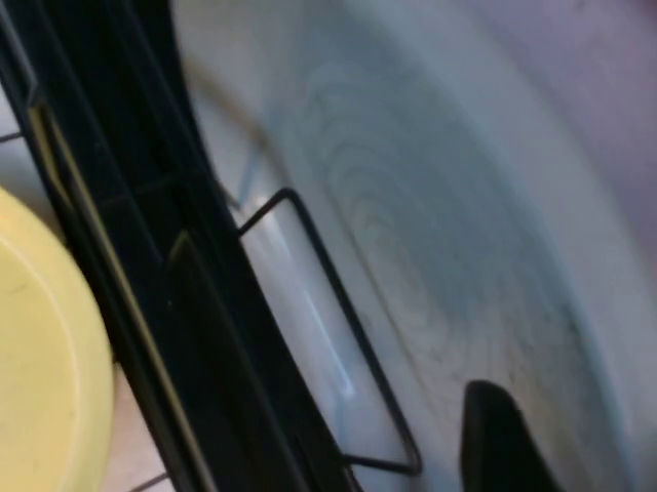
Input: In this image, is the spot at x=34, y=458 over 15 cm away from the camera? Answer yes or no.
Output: Yes
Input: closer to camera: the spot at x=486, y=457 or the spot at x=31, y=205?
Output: The spot at x=486, y=457
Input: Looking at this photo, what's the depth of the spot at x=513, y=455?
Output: ~8.5 cm
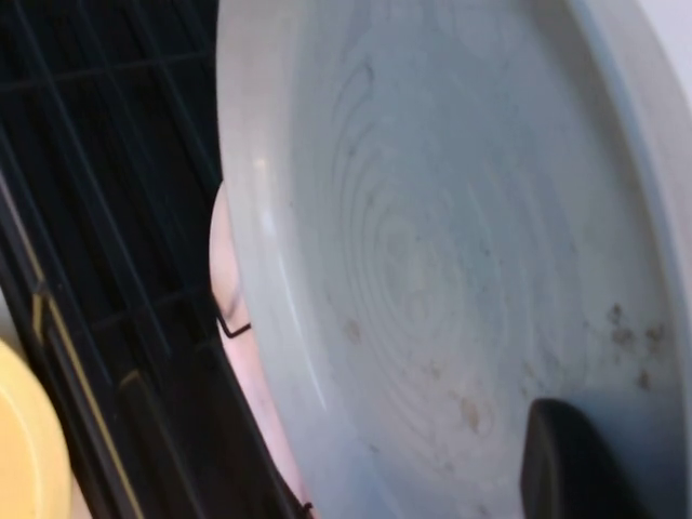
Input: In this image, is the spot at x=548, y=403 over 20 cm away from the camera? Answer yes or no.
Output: No
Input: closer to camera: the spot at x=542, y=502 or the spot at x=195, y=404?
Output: The spot at x=542, y=502
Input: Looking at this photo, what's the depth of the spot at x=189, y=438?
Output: ~33.2 cm
